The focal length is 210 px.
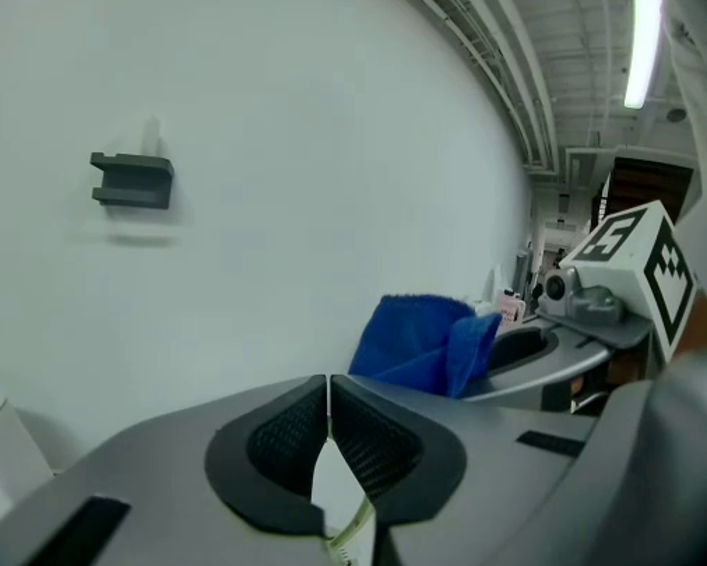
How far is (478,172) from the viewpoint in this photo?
1.295 m

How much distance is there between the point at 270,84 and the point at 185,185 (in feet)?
1.189

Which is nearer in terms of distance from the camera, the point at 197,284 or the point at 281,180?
the point at 197,284

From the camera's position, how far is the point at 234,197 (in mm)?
448

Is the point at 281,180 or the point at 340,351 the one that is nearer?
the point at 281,180

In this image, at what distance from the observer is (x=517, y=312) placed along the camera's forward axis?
2.420 feet

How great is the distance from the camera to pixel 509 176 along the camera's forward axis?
1.864 meters

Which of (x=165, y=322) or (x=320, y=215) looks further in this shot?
(x=320, y=215)

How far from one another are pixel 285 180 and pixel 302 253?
0.215 m

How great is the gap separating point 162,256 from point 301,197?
39.4 centimetres

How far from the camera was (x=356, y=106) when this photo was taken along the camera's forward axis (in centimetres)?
59.6

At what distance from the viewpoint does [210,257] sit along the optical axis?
0.447m

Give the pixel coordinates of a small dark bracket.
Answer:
[133,179]

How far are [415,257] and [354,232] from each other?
1.302ft

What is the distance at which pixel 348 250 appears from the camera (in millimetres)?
720

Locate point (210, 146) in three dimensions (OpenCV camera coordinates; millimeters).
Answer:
(-334, -327, 376)

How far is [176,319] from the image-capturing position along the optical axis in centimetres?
41.9

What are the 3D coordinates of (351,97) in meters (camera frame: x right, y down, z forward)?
(0.008, -0.631, 0.573)
